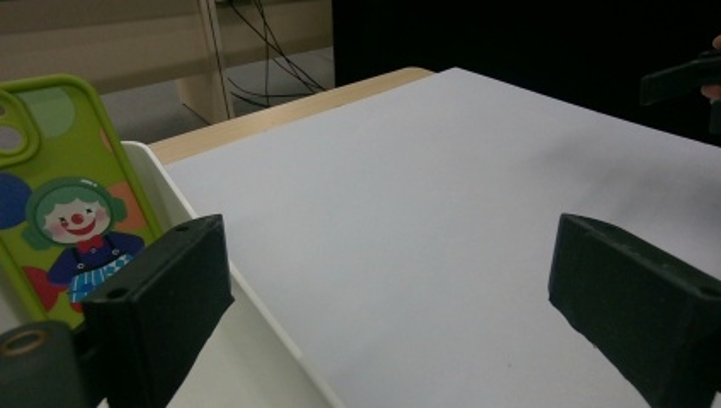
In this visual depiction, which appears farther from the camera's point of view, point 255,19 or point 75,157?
point 255,19

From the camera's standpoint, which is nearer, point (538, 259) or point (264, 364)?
point (264, 364)

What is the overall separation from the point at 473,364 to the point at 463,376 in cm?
1.1

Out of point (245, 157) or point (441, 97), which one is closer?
point (245, 157)

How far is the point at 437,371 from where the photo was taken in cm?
21.9

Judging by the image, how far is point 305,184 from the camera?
0.366 metres

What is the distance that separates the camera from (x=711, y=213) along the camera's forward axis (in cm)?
35.3

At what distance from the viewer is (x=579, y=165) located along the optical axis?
416 millimetres

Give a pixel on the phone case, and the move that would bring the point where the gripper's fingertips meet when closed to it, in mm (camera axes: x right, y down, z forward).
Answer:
(65, 199), offset (-175, -10, 92)

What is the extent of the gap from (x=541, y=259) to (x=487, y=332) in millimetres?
93

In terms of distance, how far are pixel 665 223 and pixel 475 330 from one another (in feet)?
0.779

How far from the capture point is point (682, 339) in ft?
0.200

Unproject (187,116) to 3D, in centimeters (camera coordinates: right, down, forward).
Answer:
(-93.5, -48.2, 200.2)

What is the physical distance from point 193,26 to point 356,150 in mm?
1414

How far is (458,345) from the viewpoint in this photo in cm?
23.3

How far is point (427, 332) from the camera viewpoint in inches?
9.45

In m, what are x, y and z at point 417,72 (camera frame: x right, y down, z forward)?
(0.110, -0.253, 0.703)

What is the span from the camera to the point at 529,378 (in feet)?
0.714
